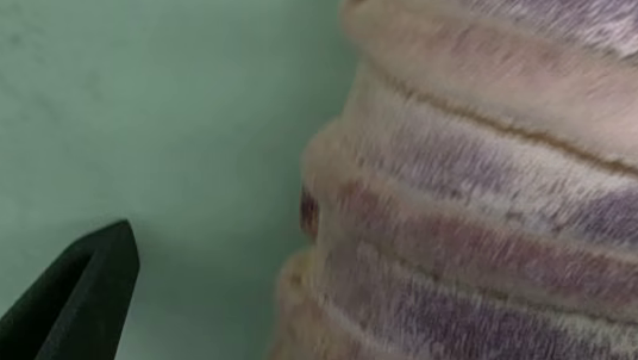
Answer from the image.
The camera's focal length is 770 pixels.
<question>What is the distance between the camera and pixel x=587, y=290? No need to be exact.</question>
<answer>About 8 centimetres.</answer>
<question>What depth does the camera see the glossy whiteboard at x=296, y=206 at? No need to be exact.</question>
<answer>Not found.</answer>
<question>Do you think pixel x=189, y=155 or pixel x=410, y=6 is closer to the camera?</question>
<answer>Pixel x=410, y=6.</answer>
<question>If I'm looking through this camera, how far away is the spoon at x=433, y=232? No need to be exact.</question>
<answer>Spoon not found.</answer>
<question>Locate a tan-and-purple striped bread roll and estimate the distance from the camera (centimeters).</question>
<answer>x=546, y=323, 8 centimetres</answer>
